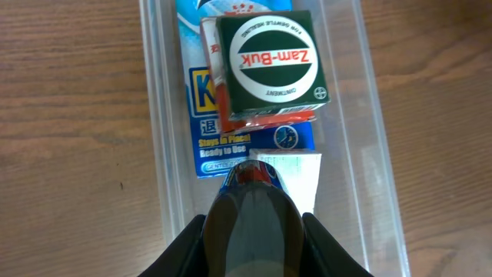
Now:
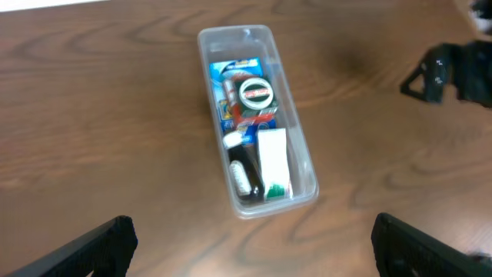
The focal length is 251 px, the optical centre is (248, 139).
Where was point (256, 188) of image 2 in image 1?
out of view
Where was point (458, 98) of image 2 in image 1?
out of view
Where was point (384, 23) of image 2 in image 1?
out of view
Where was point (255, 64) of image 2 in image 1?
out of view
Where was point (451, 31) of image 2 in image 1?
out of view
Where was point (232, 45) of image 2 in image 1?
out of view
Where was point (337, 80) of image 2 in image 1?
[431, 41]
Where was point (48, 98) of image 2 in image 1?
out of view
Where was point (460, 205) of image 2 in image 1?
out of view
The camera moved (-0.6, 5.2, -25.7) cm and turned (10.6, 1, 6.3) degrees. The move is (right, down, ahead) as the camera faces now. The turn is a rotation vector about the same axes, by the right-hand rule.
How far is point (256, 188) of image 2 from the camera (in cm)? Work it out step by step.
Match in image 1: out of view, so can't triangulate
Estimated depth ≈ 40.7 cm
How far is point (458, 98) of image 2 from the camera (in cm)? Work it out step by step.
Match in image 1: out of view, so can't triangulate
Estimated depth ≈ 27.4 cm
